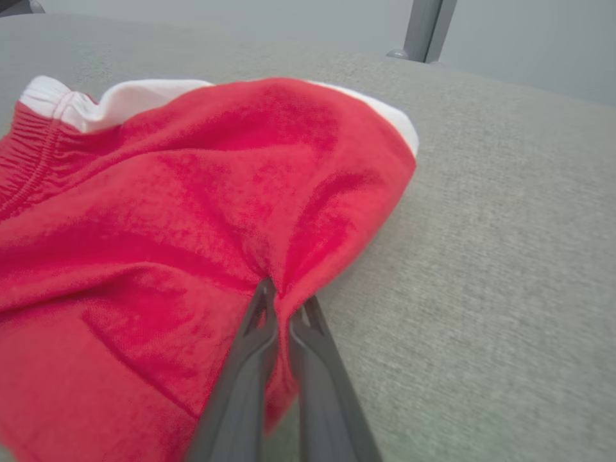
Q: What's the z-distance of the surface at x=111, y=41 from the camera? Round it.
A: 29 centimetres.
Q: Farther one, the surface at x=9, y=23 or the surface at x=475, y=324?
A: The surface at x=9, y=23.
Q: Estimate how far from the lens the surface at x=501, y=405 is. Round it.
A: 10 centimetres.
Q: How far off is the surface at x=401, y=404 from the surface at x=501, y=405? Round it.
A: 3 centimetres.
